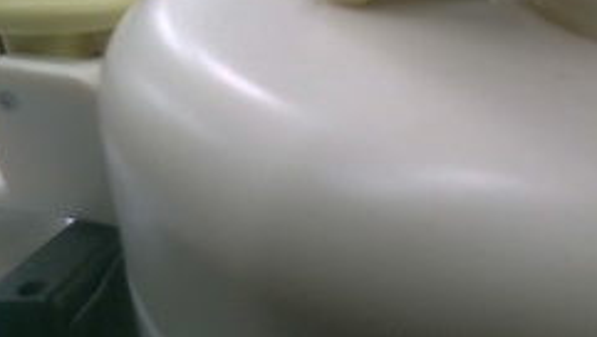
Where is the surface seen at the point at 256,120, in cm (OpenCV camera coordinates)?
(-0.3, -0.4, 4.9)

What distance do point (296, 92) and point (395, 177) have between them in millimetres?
13

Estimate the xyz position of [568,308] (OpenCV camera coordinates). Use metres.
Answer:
(0.020, 0.010, 0.037)

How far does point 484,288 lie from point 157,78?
37mm

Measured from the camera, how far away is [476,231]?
0.04 meters

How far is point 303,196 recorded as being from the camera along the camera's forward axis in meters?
0.04

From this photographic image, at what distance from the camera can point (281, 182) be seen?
45mm

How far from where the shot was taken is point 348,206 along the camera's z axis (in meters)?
0.04

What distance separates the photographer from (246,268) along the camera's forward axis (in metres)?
0.05

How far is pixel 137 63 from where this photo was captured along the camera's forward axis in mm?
59

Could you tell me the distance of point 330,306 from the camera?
0.142 ft

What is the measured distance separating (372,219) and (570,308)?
0.02 meters

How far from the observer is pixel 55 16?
0.245ft

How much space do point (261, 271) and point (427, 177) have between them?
0.052 ft

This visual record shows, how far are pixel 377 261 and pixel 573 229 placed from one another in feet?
0.05

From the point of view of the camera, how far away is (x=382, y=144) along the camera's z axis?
4.5cm

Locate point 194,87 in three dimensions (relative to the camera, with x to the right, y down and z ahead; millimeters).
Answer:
(-10, -8, 53)
